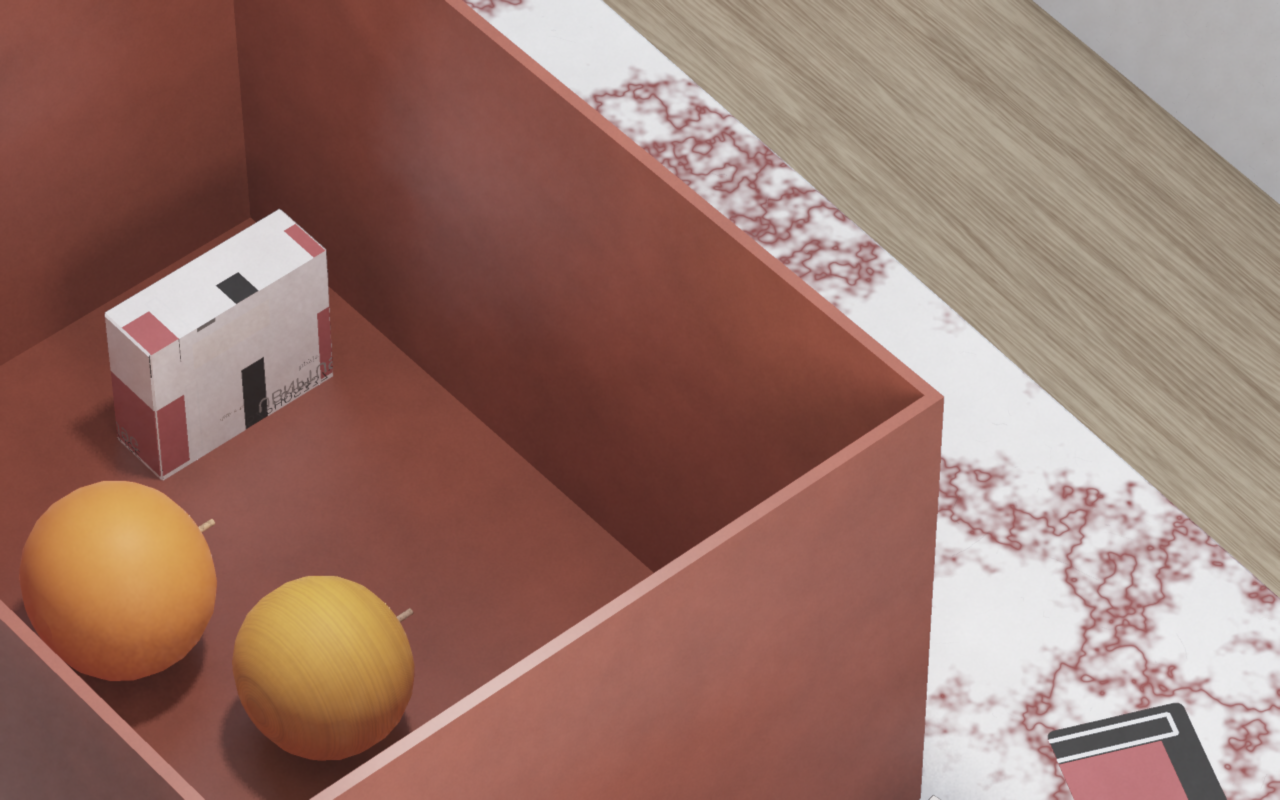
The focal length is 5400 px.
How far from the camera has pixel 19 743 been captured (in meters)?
1.808

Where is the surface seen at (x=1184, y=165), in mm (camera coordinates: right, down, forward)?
(356, -153, 3532)

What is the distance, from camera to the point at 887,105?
11.712ft

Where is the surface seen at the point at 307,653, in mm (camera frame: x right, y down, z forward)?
(-120, 92, 1951)

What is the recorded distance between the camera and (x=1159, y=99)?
356.1 centimetres

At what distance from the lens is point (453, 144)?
2010 mm

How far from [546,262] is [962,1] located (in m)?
1.672

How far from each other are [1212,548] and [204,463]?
1.283 ft

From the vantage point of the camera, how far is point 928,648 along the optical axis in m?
1.924

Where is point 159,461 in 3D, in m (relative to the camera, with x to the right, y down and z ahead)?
(-0.185, 0.024, 2.083)

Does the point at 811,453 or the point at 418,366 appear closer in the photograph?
the point at 811,453

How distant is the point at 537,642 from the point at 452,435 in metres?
0.111

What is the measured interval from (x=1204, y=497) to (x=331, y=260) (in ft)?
4.219

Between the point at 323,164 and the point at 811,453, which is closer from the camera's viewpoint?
the point at 811,453

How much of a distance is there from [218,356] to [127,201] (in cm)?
9.4

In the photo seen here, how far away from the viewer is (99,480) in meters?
2.091

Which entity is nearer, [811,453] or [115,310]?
[811,453]

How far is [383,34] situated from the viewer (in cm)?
201.0

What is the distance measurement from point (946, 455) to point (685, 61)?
1.518m

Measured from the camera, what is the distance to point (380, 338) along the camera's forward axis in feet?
7.026

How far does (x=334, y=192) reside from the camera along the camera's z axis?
2.112 meters
